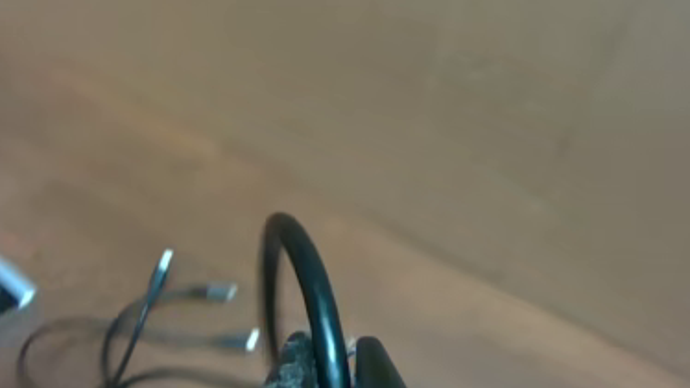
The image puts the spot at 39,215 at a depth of 634 mm.
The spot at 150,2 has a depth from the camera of 701 mm.
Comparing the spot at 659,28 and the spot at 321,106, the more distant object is the spot at 321,106.
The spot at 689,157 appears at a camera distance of 497 mm.
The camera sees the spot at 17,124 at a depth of 738 mm.
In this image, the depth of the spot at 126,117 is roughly 777 mm.
